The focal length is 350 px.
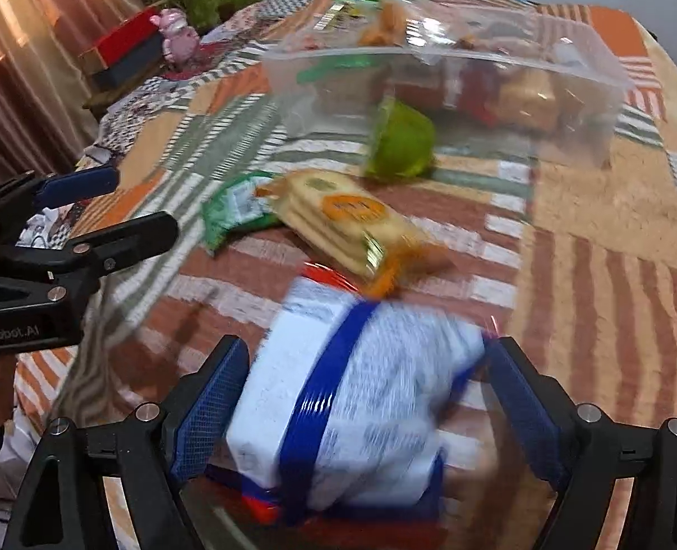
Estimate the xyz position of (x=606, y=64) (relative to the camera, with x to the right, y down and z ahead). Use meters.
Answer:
(0.185, -0.146, 0.153)

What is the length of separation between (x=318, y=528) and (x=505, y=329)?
4.32 inches

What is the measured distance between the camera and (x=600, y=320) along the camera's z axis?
125 mm

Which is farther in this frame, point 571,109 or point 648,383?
point 571,109

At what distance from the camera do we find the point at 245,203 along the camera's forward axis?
0.193 meters

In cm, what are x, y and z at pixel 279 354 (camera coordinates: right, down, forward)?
(-1.8, 2.4, 10.4)

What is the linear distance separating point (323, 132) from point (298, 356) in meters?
0.205

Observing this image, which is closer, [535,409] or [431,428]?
[535,409]

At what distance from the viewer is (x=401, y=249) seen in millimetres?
133

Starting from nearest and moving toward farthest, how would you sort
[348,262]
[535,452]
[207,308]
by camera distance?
[535,452]
[348,262]
[207,308]

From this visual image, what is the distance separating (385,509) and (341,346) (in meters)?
0.057

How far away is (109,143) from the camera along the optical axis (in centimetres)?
67.0

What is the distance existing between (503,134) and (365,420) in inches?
7.64

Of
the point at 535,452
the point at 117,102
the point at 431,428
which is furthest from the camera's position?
the point at 117,102

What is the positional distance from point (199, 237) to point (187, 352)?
9.3cm

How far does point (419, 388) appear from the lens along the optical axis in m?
0.099

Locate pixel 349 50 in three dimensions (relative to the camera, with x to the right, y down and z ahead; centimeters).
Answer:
(0.5, -14.2, 18.7)

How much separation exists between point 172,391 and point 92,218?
0.381 meters

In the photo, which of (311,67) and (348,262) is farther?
(311,67)

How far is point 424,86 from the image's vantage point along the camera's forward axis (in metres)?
0.188

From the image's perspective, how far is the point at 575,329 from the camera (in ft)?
0.413

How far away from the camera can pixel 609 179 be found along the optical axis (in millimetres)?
169

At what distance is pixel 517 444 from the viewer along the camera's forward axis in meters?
0.102
